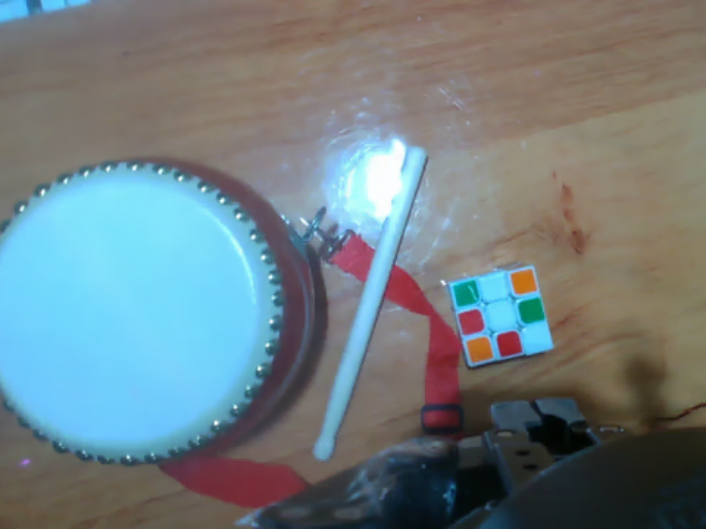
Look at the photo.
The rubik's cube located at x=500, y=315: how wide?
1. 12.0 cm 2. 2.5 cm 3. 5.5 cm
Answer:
3. 5.5 cm
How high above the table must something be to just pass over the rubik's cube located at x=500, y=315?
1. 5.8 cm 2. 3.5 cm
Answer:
1. 5.8 cm
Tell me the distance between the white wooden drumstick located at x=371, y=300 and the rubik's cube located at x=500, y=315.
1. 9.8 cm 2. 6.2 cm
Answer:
1. 9.8 cm
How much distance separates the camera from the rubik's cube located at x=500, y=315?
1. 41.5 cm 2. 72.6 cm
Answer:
1. 41.5 cm
